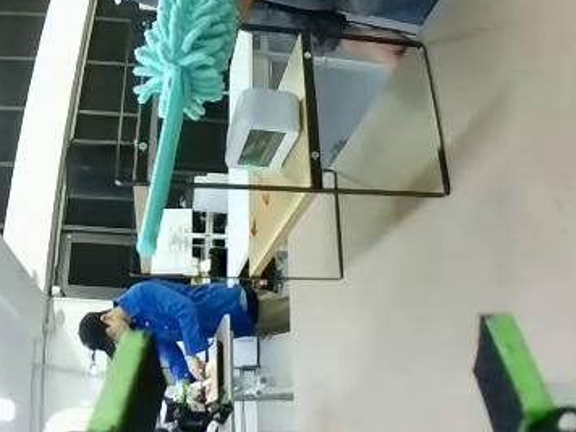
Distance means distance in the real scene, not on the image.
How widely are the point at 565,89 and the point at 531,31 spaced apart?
78 mm

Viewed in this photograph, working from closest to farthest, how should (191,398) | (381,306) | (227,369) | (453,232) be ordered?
(453,232)
(381,306)
(191,398)
(227,369)

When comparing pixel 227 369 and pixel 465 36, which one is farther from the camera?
pixel 227 369

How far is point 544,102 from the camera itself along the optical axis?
0.46 metres

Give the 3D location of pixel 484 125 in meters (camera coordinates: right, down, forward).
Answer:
(0.199, -0.090, 0.561)

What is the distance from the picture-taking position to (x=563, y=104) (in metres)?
0.43

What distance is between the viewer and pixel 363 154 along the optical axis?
92.2cm

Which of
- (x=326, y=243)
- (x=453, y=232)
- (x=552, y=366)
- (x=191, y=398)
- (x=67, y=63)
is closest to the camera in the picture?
(x=552, y=366)

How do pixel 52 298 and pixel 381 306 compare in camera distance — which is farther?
pixel 52 298

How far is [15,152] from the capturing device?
577.6cm

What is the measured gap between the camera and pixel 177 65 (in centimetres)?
43.8

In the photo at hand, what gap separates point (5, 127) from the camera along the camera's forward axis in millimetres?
5783

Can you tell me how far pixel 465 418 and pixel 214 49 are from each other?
0.44 m

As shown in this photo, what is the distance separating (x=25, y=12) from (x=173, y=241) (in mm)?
3321

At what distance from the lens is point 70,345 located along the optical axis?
611.3 cm

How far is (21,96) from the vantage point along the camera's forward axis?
5.89 metres

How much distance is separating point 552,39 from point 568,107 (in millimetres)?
64

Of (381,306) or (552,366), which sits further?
(381,306)

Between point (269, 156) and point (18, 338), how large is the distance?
525.6 cm

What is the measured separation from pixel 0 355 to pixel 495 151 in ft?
16.37

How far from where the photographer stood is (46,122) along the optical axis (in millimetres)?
5914

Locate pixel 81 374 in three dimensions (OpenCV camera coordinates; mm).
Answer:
(-2280, 1789, 6055)

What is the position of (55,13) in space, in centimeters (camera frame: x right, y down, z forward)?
(-270.7, -231.2, 610.5)
